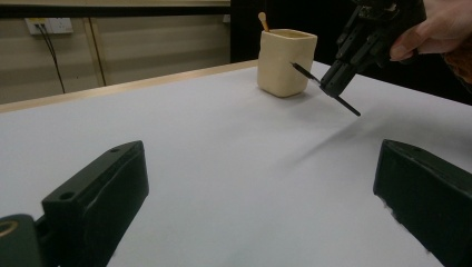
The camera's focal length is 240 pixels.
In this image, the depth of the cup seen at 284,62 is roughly 42.2 cm.
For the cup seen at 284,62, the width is 9.7 cm.
